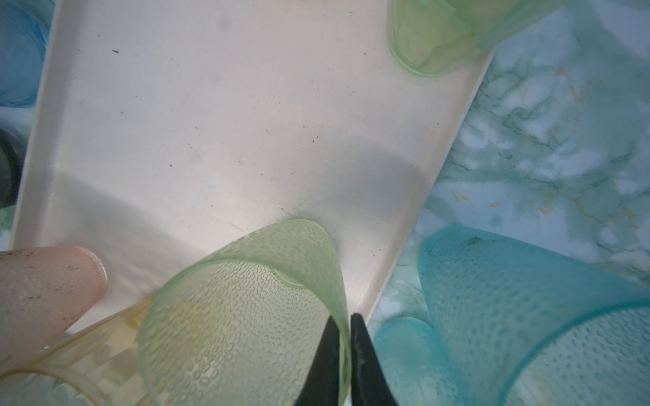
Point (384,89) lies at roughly 16.1 cm from the camera.
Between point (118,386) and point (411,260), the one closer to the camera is point (118,386).
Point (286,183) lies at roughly 16.9 cm from the camera.
